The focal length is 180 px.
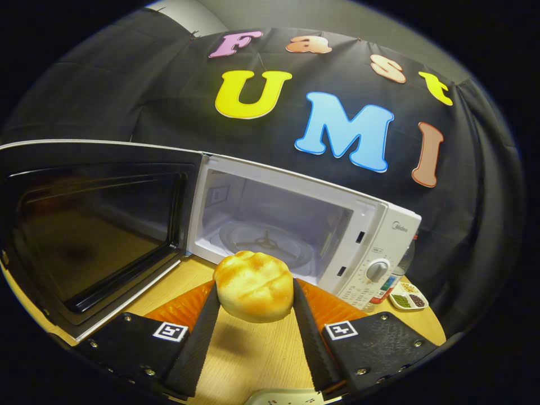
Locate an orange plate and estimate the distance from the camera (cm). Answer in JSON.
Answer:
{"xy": [184, 307], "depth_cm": 8.5}

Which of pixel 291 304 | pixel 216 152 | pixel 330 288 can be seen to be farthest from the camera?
pixel 216 152

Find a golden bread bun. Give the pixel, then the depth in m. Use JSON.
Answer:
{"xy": [254, 286], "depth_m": 0.119}

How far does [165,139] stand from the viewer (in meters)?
0.686

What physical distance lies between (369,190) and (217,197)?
0.489m

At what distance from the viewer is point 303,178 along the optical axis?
25.8 cm

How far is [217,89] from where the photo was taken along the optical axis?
0.618 m

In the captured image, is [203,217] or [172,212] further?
[203,217]

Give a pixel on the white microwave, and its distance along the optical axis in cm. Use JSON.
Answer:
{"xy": [376, 236], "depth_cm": 23.1}

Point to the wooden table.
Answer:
(252,355)

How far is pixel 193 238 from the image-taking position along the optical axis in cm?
34.6

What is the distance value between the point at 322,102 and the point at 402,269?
630 millimetres

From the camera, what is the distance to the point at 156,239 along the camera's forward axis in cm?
26.3

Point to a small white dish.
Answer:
(408, 296)

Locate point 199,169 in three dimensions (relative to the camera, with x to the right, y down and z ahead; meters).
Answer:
(-0.122, -0.067, 0.299)

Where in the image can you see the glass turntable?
(263, 244)

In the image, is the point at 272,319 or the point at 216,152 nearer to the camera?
the point at 272,319

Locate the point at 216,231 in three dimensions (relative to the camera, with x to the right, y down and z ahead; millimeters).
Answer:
(-129, 80, 425)

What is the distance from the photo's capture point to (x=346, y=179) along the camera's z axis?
0.578m

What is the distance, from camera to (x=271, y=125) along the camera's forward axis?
60.8 centimetres

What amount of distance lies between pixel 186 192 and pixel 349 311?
30.6 cm

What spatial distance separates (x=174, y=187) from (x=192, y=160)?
0.060 meters

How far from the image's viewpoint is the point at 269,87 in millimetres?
590
